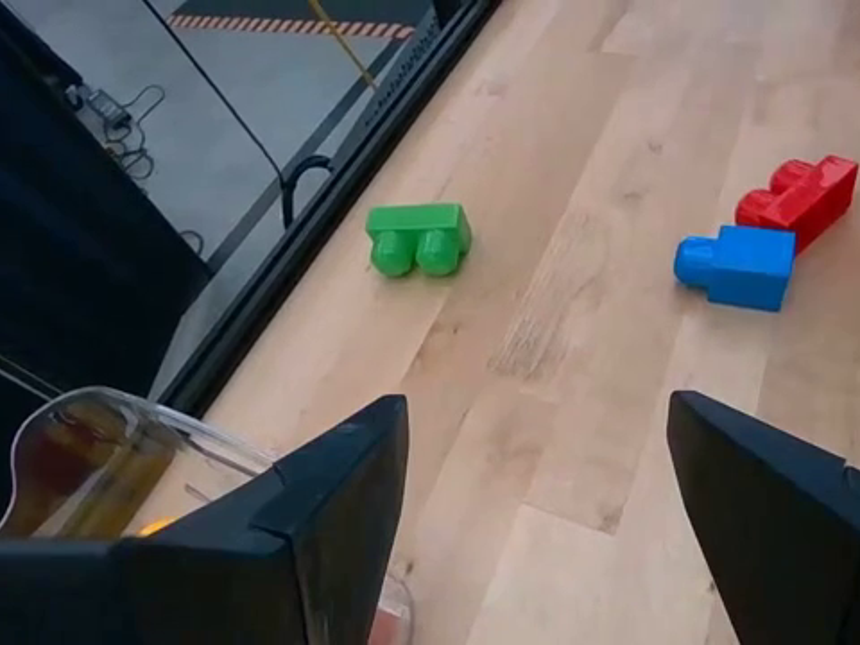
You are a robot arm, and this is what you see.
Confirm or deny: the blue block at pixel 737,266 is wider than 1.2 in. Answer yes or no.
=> Yes.
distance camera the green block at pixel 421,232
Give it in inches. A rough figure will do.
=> Approximately 15 in.
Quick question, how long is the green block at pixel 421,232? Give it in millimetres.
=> Approximately 63 mm.
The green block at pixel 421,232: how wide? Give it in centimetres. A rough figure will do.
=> Approximately 4 cm.
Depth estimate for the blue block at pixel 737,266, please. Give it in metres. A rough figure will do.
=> Approximately 0.30 m.
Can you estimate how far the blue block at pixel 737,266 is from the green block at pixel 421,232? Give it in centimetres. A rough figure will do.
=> Approximately 19 cm.
